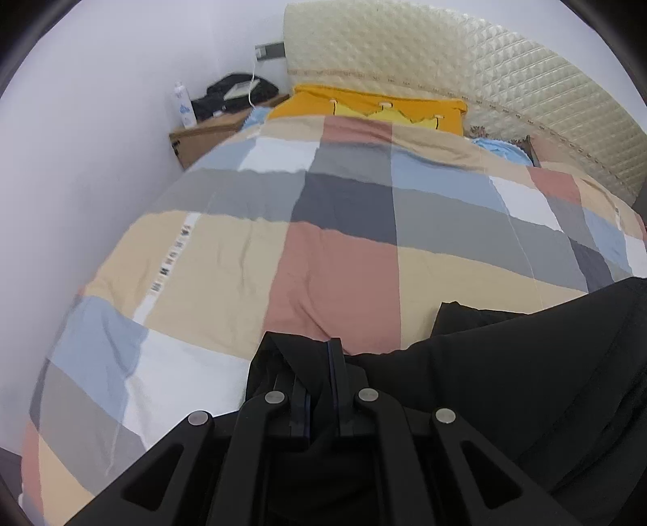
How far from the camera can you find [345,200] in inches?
16.92

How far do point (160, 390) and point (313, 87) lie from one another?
3.207 ft

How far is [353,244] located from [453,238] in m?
0.173

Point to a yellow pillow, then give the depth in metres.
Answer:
(375, 107), 0.591 metres

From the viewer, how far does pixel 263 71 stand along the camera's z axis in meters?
0.855

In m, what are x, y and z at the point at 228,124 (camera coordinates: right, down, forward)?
(-0.335, -0.575, 0.731)

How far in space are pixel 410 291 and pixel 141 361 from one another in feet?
1.263

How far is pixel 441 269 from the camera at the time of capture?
33.7 cm

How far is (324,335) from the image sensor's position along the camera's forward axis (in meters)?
0.290

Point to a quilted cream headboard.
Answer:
[485, 73]

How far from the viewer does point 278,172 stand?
49.4 cm

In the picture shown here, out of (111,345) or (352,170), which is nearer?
(111,345)

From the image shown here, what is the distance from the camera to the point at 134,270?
36.7 centimetres

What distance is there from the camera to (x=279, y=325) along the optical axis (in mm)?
297

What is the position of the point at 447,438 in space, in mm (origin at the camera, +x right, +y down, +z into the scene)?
(35, 43, 52)

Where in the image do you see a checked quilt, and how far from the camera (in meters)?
[323, 242], 0.373 meters

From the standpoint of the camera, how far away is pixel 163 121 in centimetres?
75.3

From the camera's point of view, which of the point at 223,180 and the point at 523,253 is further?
the point at 223,180

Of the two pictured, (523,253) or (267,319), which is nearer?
(267,319)

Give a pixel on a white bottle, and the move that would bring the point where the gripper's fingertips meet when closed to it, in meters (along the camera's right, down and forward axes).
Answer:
(184, 105), offset (-0.542, -0.741, 0.565)

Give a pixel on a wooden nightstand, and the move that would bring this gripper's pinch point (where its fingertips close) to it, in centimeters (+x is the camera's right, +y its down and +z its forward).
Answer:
(201, 137), offset (-47.1, -61.3, 65.7)

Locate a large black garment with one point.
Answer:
(505, 384)

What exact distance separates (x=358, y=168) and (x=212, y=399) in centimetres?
49.4
